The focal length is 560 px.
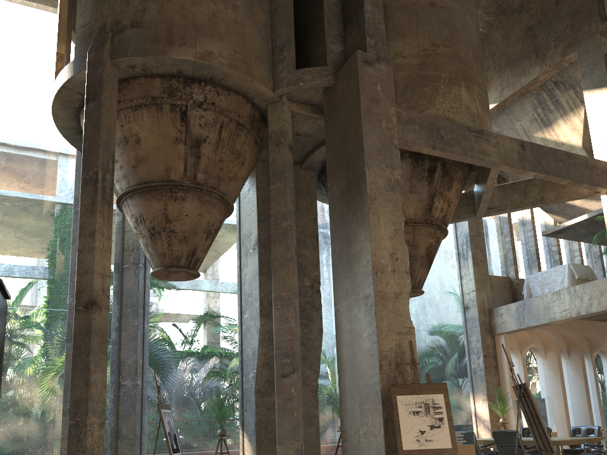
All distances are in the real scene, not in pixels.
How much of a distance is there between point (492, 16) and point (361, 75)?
355 inches

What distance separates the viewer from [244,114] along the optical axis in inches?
372

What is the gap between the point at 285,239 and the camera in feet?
28.6

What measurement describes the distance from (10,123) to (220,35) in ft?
64.2

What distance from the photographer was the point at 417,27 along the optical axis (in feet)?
36.4

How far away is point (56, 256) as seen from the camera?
43.4 metres

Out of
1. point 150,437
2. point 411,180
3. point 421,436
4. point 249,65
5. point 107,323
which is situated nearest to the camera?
point 421,436

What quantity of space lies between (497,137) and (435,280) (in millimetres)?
50829

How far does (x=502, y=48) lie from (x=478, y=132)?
6298 mm

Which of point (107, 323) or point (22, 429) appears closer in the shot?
point (107, 323)

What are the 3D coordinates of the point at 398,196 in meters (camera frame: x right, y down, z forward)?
(1.36, -0.43, 8.09)

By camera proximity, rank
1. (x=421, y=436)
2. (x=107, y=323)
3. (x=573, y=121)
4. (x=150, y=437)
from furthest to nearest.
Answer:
(x=150, y=437)
(x=573, y=121)
(x=107, y=323)
(x=421, y=436)

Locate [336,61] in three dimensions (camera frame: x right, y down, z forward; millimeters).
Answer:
(516, -2608, 9283)

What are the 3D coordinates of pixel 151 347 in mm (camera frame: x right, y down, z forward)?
(-11174, 8805, 39915)

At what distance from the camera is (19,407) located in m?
35.5

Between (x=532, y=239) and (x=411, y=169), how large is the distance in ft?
25.6

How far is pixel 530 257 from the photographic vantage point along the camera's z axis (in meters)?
16.8

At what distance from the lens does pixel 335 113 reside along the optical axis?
29.6ft

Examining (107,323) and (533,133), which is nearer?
(107,323)

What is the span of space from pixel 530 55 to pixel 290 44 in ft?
26.7

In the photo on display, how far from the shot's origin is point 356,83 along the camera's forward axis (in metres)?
8.54

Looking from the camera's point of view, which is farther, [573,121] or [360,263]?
[573,121]

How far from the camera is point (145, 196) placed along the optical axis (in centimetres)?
898
